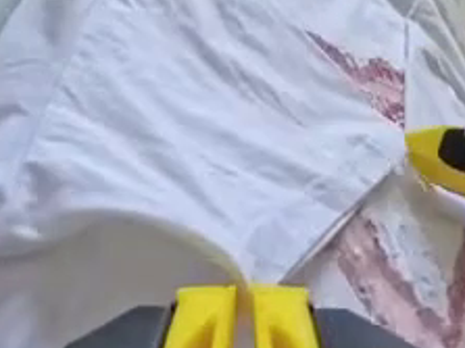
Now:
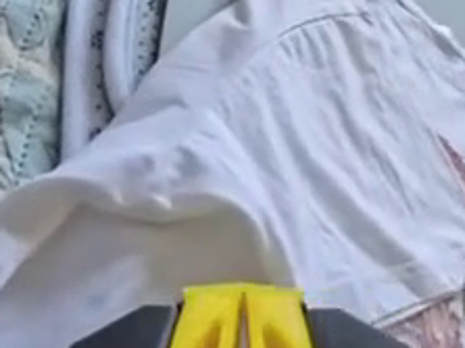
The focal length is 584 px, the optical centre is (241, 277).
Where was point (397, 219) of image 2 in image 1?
[288, 138]
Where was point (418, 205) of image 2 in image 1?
[304, 114]
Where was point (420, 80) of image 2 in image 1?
out of view
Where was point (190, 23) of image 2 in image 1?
[7, 6]
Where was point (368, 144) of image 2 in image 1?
[234, 71]
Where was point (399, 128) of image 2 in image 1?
[263, 40]
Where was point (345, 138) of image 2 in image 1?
[208, 73]
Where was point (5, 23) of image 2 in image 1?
out of view
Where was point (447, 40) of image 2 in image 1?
out of view
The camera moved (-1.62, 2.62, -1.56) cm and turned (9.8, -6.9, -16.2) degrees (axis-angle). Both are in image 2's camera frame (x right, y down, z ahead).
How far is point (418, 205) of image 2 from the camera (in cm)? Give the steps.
Same point in image 1: (304, 114)
Lens distortion: too large to triangulate
Depth by eye ≈ 32.9 cm
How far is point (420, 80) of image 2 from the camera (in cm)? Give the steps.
Same point in image 1: out of view, so can't triangulate
Depth by eye ≈ 40.6 cm
